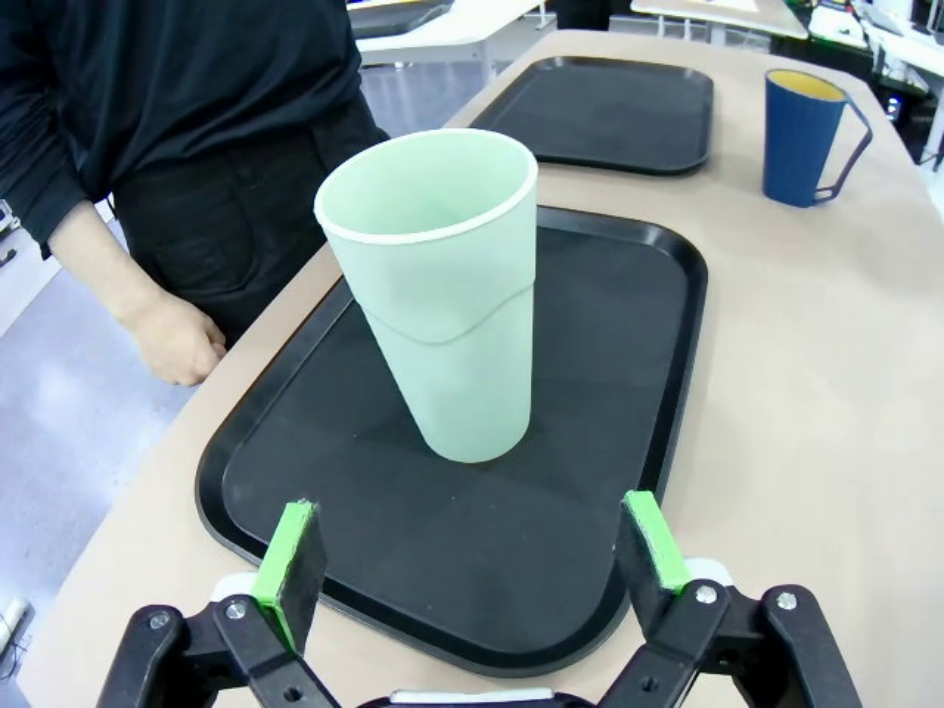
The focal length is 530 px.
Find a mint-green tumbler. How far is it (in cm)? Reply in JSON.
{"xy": [453, 310], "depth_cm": 19.7}
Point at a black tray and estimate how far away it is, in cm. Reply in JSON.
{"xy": [611, 114], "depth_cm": 57.0}
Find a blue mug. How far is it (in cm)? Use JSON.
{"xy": [804, 103], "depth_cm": 34.2}
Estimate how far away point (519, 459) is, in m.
0.294
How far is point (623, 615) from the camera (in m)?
0.218
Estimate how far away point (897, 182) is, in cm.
44.5
